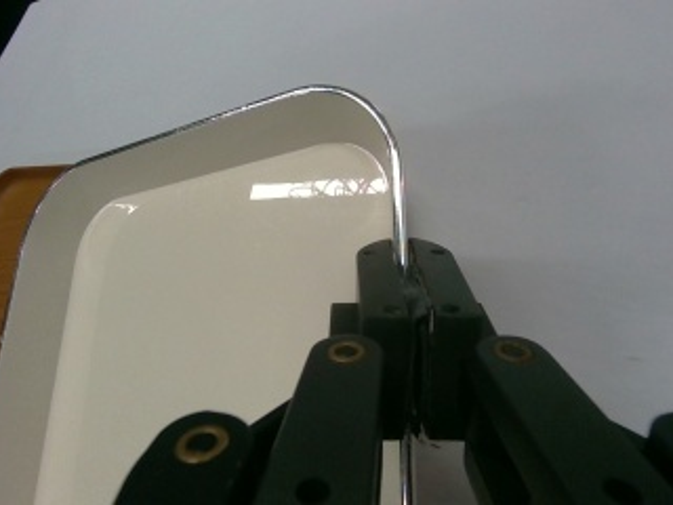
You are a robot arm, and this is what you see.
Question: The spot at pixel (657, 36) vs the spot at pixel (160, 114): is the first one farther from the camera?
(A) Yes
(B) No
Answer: B

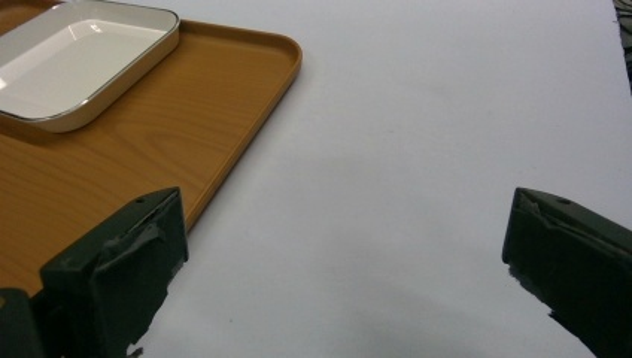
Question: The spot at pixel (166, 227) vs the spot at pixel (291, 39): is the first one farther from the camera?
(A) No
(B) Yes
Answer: A

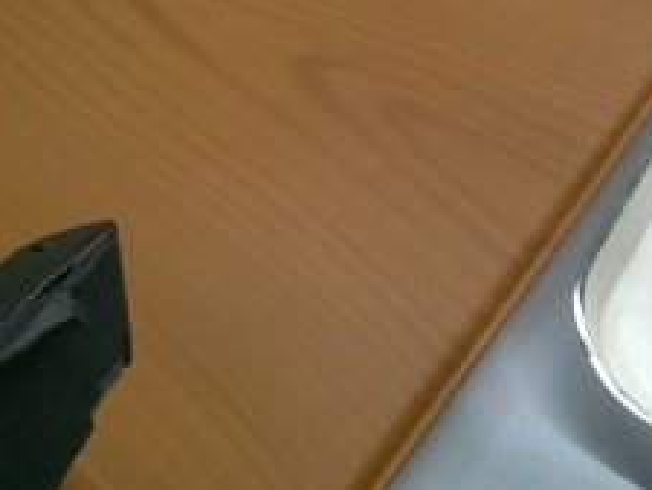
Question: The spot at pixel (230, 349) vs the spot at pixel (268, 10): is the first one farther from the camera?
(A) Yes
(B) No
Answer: B

